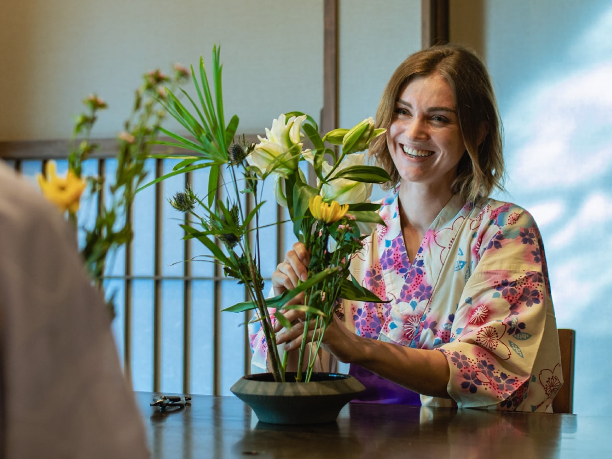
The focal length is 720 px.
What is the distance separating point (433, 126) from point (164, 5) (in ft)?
6.36

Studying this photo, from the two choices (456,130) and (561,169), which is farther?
(561,169)

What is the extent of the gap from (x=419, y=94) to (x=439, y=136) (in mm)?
124

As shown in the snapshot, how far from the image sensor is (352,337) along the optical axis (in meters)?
1.35

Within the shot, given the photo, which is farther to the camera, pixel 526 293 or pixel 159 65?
pixel 159 65

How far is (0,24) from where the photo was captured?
11.3ft

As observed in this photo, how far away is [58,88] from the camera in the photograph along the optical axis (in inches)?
134

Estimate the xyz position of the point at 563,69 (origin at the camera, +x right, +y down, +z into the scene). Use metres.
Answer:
(1.06, -0.66, 2.94)

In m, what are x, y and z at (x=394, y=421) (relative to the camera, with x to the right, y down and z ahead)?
(0.14, 0.30, 1.11)

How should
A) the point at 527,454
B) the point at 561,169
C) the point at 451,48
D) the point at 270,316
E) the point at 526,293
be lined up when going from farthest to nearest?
the point at 561,169 > the point at 451,48 > the point at 526,293 > the point at 270,316 > the point at 527,454

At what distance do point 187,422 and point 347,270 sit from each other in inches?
13.8

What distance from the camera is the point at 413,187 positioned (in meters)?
1.93

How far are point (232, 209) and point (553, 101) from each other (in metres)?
2.29

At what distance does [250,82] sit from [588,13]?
1.44 m

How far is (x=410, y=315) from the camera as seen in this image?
1782 millimetres

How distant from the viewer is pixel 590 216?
9.44 feet

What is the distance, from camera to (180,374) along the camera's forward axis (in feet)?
10.7

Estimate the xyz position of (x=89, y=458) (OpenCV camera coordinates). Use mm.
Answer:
(-109, 115, 361)

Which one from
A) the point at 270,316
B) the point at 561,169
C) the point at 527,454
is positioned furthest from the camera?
the point at 561,169

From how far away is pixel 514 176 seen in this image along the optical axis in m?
2.98

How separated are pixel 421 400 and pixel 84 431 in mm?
1357

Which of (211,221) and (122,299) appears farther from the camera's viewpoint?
(122,299)

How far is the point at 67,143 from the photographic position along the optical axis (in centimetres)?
331
